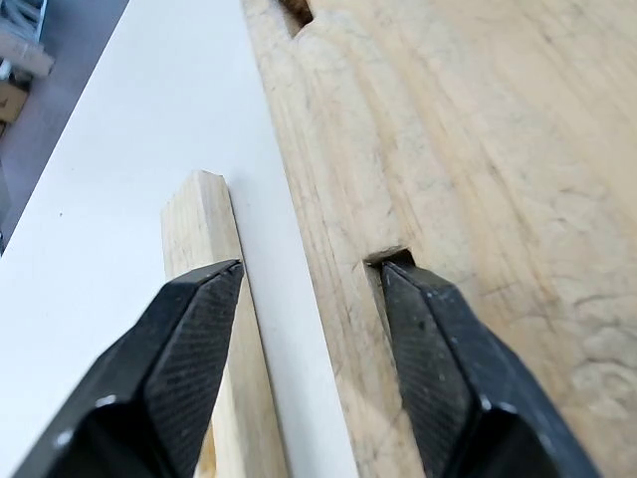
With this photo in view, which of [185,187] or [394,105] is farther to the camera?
[185,187]

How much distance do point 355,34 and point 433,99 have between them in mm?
43

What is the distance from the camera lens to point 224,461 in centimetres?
10.8

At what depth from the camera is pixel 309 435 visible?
0.109 metres

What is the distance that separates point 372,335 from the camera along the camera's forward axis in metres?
0.090

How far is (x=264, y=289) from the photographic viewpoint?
0.134m

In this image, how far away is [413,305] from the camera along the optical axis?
2.90 inches

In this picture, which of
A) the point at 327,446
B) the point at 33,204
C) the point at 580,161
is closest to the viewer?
the point at 580,161

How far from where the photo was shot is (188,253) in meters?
0.145

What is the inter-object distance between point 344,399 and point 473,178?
0.075m

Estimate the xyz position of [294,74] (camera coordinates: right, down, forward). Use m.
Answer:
(-0.010, -0.072, 0.121)

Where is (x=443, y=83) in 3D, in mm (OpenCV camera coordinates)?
(40, -54, 96)

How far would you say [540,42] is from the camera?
86 mm

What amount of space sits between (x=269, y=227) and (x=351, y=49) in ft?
0.256

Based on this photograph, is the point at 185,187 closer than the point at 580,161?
No

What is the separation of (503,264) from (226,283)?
0.076 metres

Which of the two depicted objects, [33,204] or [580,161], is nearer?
[580,161]

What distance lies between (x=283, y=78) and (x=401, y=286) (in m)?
0.098

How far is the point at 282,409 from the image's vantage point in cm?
11.7

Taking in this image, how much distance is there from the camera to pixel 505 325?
77 millimetres

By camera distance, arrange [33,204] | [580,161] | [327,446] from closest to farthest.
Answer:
[580,161], [327,446], [33,204]

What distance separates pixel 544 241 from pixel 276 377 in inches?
4.01

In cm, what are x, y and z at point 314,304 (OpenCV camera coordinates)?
(-0.2, 2.0, 12.0)
